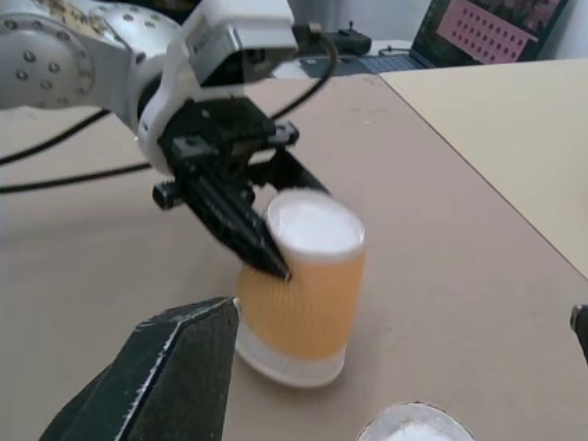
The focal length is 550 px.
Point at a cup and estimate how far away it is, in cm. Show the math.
Location: (296, 326)
Edge pixels: (278, 380), (320, 193)
Size in the image = √((320 − 278)² + (380 − 193)²) = 192 px
True size ≈ 10.4 cm
Distance = focal length × true size ÷ size in the image = 550 × 10.4 ÷ 192 = 29.8 cm
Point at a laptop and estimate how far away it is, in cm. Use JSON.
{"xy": [495, 9], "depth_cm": 93.3}
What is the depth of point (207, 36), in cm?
25.5
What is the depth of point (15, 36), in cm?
28.1
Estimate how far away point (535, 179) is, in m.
0.53
